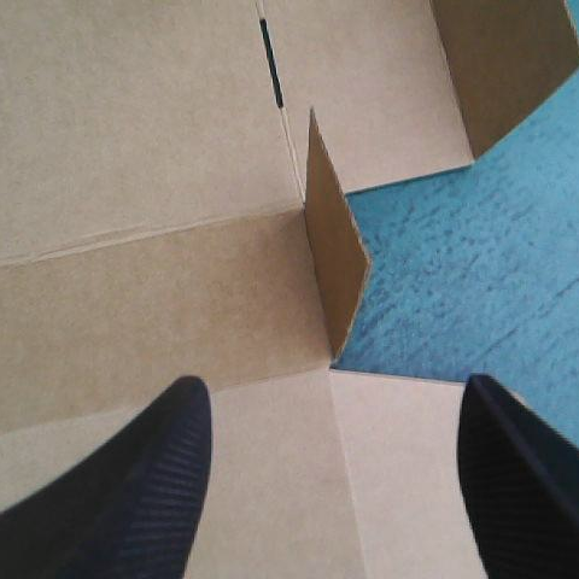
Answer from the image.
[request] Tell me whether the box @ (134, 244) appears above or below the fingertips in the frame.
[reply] Above.
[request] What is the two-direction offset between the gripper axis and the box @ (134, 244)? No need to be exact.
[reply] Left: 11 centimetres, down: 4 centimetres.
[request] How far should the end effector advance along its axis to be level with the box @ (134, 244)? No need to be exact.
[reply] 22 centimetres.
